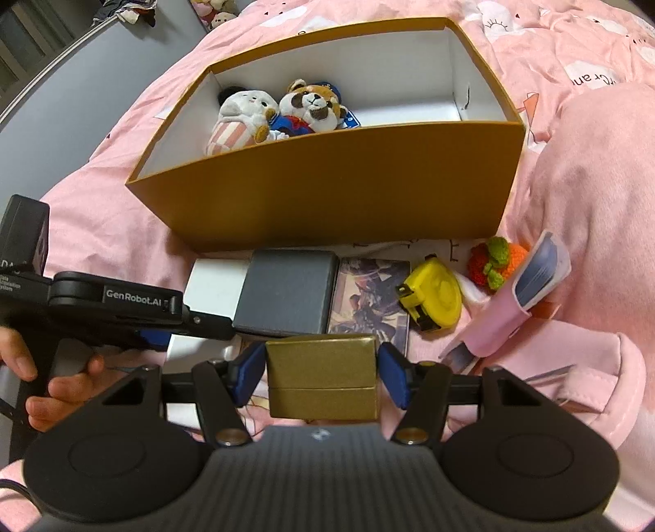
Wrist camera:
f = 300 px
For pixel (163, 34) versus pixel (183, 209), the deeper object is pixel (163, 34).
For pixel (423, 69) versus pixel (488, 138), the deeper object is pixel (423, 69).
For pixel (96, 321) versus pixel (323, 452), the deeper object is pixel (96, 321).
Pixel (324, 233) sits 26.0 cm from the camera.
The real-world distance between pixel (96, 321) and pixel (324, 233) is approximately 19.0 cm.
